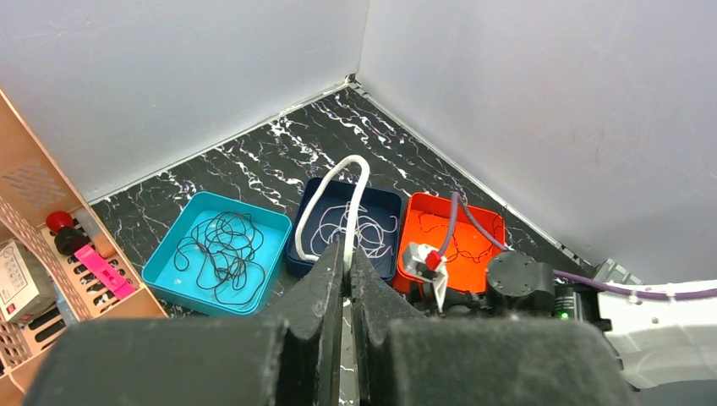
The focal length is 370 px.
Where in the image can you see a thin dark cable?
[459,253]

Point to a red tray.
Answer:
(427,211)

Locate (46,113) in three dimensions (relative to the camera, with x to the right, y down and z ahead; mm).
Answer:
(-461, -140, 544)

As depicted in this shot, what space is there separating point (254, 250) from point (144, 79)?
347 millimetres

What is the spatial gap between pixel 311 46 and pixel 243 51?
6.97 inches

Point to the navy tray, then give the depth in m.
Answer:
(387,211), 0.734 m

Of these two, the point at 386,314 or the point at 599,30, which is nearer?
the point at 386,314

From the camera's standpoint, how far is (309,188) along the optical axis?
704 mm

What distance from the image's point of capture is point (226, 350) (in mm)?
32

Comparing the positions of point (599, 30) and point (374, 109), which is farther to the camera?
point (374, 109)

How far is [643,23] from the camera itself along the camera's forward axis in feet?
1.675

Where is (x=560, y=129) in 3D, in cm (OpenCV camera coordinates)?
(38.2, -14.1, 66.6)

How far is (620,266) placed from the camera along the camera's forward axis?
0.716 meters

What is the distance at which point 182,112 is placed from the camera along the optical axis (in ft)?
2.312

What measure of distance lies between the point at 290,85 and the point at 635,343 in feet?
2.568

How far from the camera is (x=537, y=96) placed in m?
0.668

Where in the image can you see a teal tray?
[269,230]

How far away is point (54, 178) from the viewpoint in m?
0.571

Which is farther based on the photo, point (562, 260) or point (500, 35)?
point (562, 260)

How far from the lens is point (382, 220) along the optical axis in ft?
2.365

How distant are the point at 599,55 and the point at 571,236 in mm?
359

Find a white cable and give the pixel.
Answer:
(356, 207)
